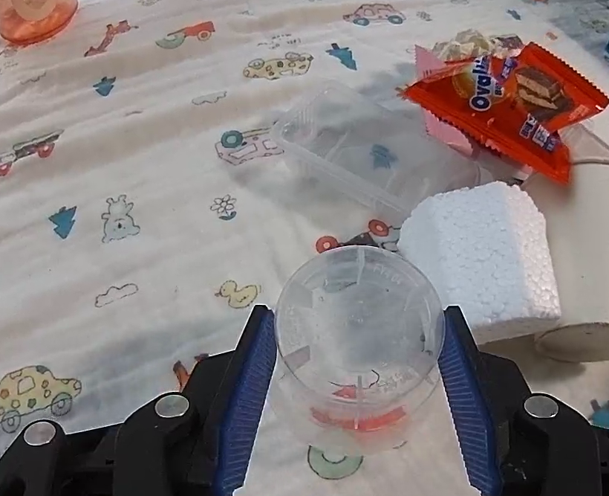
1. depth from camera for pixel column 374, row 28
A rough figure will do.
about 0.33 m
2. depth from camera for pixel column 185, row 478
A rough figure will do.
about 0.07 m
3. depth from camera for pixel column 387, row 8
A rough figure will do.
about 0.35 m
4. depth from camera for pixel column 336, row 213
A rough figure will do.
about 0.23 m
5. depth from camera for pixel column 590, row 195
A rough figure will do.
about 0.18 m
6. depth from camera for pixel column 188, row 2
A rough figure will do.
about 0.33 m
